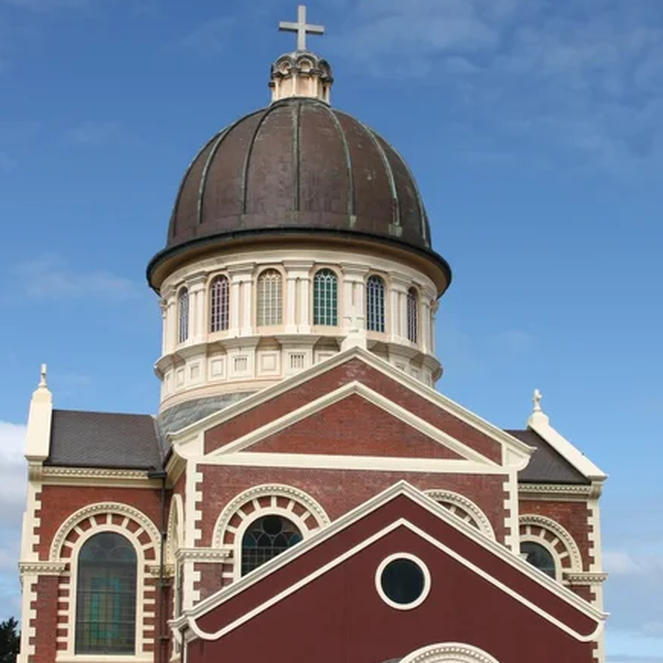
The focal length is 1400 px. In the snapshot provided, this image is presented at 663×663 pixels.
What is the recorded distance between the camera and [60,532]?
132 ft

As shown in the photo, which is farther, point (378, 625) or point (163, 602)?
point (163, 602)

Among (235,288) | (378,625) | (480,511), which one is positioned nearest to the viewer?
(378,625)

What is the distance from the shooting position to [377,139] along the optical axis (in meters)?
48.6

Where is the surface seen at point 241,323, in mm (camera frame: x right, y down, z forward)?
(-2851, -240, 44335)

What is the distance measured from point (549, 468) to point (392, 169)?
11475 millimetres

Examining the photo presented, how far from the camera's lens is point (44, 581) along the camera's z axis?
39.6 m

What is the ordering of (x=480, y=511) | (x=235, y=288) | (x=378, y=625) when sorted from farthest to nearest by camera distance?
(x=235, y=288), (x=480, y=511), (x=378, y=625)

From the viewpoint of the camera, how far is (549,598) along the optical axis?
32.5m

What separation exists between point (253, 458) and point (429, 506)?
20.4 ft

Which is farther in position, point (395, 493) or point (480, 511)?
point (480, 511)

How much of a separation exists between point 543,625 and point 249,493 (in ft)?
28.3

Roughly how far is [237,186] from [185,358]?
5897mm

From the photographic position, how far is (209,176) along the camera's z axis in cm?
4684

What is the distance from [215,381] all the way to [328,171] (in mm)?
7882

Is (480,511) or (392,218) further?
(392,218)

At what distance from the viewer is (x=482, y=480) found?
37.9 metres

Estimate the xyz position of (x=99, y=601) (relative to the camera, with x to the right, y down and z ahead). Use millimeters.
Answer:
(-6643, 7735, 39942)

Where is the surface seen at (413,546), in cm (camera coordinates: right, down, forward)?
(188, 491, 3172)

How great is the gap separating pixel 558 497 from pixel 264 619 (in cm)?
1529

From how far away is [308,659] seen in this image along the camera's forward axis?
30614 millimetres

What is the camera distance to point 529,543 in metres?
43.0

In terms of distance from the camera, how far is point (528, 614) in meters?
32.0
